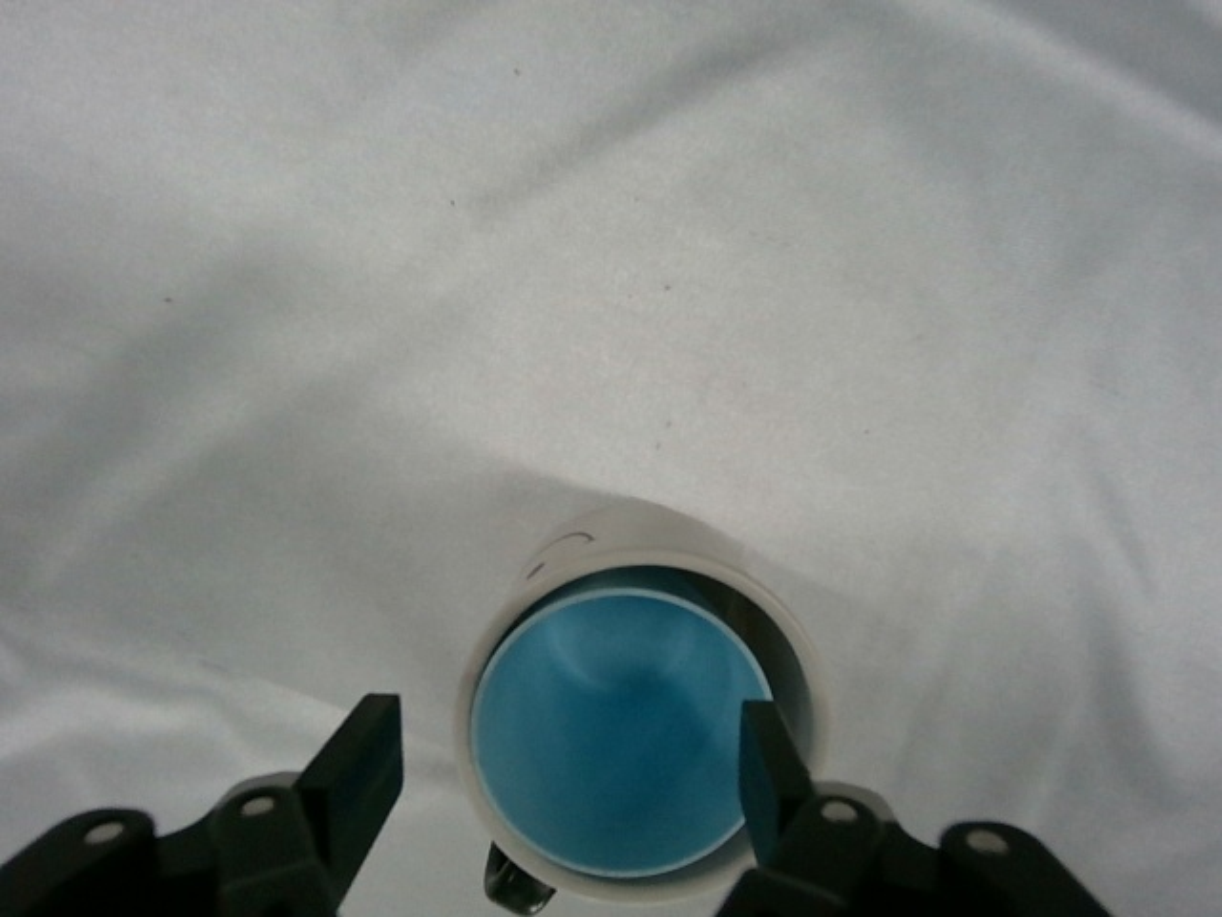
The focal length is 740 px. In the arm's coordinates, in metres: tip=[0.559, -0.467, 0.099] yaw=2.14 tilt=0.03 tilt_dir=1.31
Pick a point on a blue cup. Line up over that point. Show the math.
Blue cup: at (617, 686)
Where the gripper would land: (581, 624)
Gap right in the picture ≈ 0.011 m
Gap up in the picture ≈ -0.021 m
Picture right, in the arm's axes = (cos(yaw), sin(yaw)) = (cos(2.14), sin(2.14)) = (-0.539, 0.842)
Picture up, in the arm's axes = (-sin(yaw), cos(yaw)) = (-0.842, -0.539)
Move = gap right * picture right + gap up * picture up = 0.011 * (-0.539, 0.842) + (-0.021) * (-0.842, -0.539) = (0.012, 0.021) m
New position = tip + move = (0.559, -0.467) + (0.012, 0.021) = (0.571, -0.446) m
Distance to move = sqrt(0.012^2 + 0.021^2) = 0.024 m
Lined up before the move (within 0.02 m)? 0.024 >= 0.02, so no
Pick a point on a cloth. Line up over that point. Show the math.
Cloth: at (379, 285)
Where the gripper would land: (581, 624)
Gap right in the picture ≈ -0.066 m
Gap up in the picture ≈ 0.114 m
Picture right, in the arm's axes = (cos(yaw), sin(yaw)) = (cos(2.14), sin(2.14)) = (-0.539, 0.842)
Picture up, in the arm's axes = (-sin(yaw), cos(yaw)) = (-0.842, -0.539)
Move = gap right * picture right + gap up * picture up = -0.066 * (-0.539, 0.842) + 0.114 * (-0.842, -0.539) = (-0.060, -0.117) m
New position = tip + move = (0.559, -0.467) + (-0.060, -0.117) = (0.499, -0.584) m
Distance to move = sqrt((-0.060)^2 + (-0.117)^2) = 0.131 m
Lined up before the move (within 0.02 m)? 0.131 >= 0.02, so no
